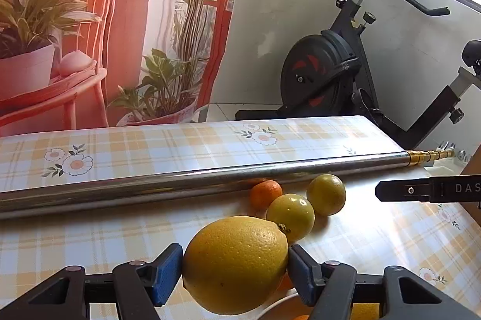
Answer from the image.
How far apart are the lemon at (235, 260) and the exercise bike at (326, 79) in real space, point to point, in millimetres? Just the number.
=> 1161
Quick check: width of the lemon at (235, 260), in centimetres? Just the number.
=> 4.9
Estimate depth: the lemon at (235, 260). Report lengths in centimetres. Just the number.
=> 12.4
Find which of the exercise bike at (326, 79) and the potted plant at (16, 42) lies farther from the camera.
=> exercise bike
